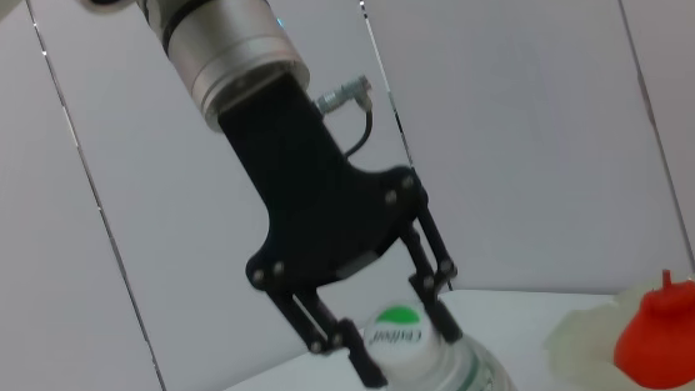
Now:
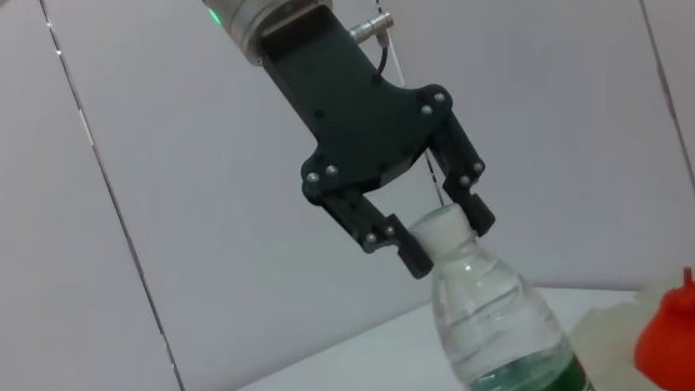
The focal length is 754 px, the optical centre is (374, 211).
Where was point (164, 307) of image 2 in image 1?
[147, 309]
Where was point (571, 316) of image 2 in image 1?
[551, 318]
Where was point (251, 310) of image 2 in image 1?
[235, 312]
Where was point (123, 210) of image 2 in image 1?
[107, 211]
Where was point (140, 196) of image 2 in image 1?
[124, 198]
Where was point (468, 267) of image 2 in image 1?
moved
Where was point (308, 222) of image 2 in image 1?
hidden
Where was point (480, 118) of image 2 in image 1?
[464, 122]
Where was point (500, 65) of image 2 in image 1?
[484, 71]
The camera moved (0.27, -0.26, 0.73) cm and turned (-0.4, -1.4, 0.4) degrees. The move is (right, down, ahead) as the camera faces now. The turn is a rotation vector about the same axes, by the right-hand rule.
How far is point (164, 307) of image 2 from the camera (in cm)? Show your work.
In image 1: (147, 309)
Lens distortion: small
With the camera's turn undone = (147, 309) rotated by (0.4, 1.4, -0.4) degrees = (168, 304)
Shift in x = 168 − 164 = 4 px, too small to triangulate
Depth by eye ≈ 86.9 cm
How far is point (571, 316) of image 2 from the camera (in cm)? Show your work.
In image 1: (551, 318)
Lens distortion: small
With the camera's turn undone = (551, 318) rotated by (0.4, 1.4, -0.4) degrees = (571, 312)
Shift in y = 312 − 316 = -4 px, too small to triangulate
Depth by eye ≈ 75.1 cm
